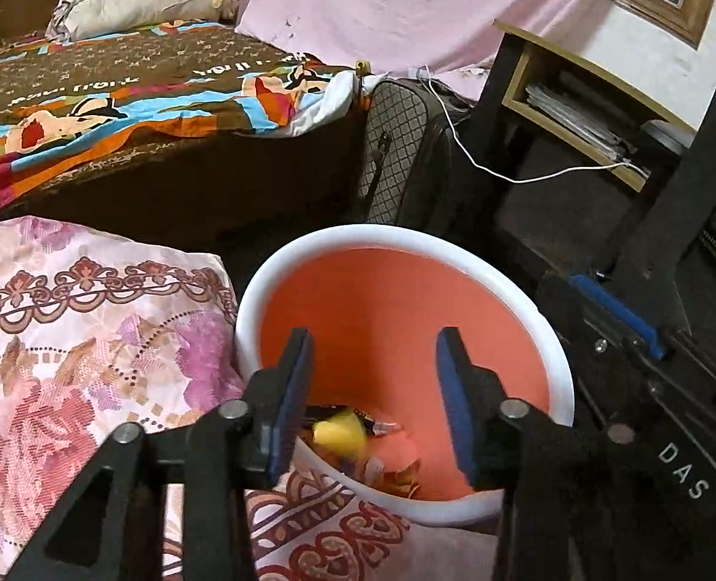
Compute the depth of the point at (533, 84) in camera coordinates. (in inches)
The camera is separated from the point at (533, 84) by 21.4 inches.
Tell me the distance between the dark quilted suitcase at (408, 155) and the cloth at (79, 334). (in inches)
The real-world distance between the dark quilted suitcase at (408, 155) and the cloth at (79, 334) is approximately 28.7 inches.
in the picture how much farther away the dark quilted suitcase at (408, 155) is than the cloth at (79, 334)
(in inches)
Relative to the camera, the dark quilted suitcase at (408, 155) is deeper than the cloth at (79, 334) by 23.8 inches.
quick q: the wooden shelf at (575, 108) under 10 inches from the cam?
No.
Could you figure out which of the point at (252, 103) and the point at (361, 332) is farther away?
Of the point at (252, 103) and the point at (361, 332), the one farther from the camera is the point at (252, 103).
